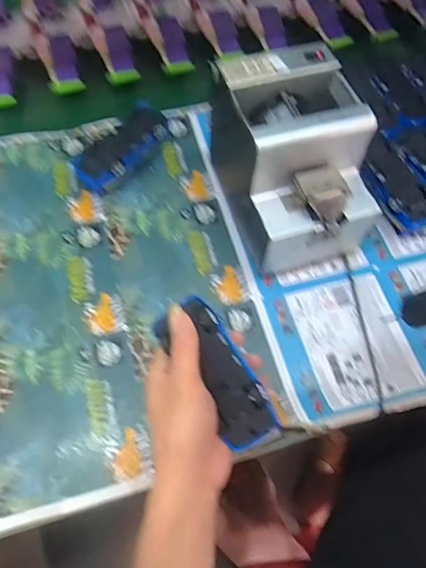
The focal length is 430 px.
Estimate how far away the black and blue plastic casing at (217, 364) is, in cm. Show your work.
Edge pixels: (182, 300), (272, 436)
Actual size ≈ 13.3 cm
Size in the image = √((272 - 182)² + (436 - 300)²) = 163 px
Depth = focal length · actual size / size in the image = 430 · 13.3 / 163 = 35.1 cm
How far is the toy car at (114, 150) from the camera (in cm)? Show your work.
Edge pixels: (80, 184), (164, 115)
Actual size ≈ 13.7 cm
Size in the image = √((164 - 80)² + (184 - 115)²) = 109 px
Depth = focal length · actual size / size in the image = 430 · 13.7 / 109 = 54.0 cm
